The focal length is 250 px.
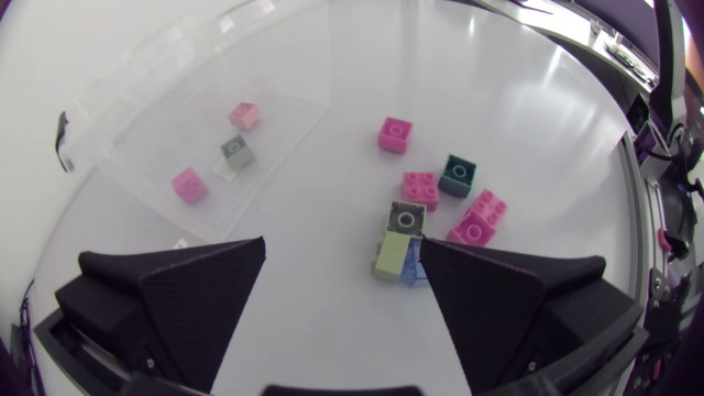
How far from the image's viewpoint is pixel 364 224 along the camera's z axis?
8.84 inches

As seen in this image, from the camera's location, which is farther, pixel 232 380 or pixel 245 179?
pixel 245 179

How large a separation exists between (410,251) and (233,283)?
14.0 cm

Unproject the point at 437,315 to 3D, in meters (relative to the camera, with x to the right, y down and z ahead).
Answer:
(0.077, 0.109, 0.169)

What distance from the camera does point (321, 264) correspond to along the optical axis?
0.21m

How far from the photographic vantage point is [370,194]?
243 mm

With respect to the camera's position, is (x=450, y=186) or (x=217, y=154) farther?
(x=450, y=186)

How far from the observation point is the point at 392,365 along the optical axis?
0.492 ft

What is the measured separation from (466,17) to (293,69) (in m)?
0.65

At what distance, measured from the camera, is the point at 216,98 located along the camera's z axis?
6.03 inches

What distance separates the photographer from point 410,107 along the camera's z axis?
0.31 m

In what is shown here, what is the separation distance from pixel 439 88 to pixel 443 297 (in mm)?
331

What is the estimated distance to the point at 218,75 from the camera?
0.14m

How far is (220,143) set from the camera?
179 mm

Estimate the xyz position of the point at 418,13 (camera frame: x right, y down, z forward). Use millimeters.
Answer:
(215, -462, 561)

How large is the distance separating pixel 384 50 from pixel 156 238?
1.557 feet

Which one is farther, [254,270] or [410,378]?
[410,378]
